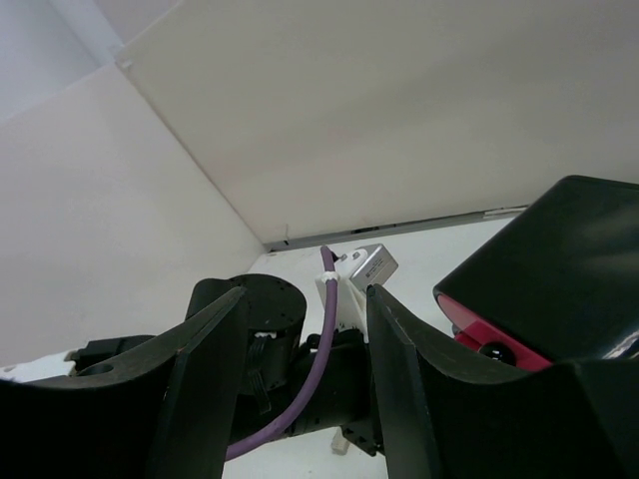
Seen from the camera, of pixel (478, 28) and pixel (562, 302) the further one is pixel (478, 28).
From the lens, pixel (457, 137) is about 0.671 m away.
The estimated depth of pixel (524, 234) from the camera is 0.376 m.
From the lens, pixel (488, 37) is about 0.552 m away.
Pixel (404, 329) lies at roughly 0.096 m from the camera.
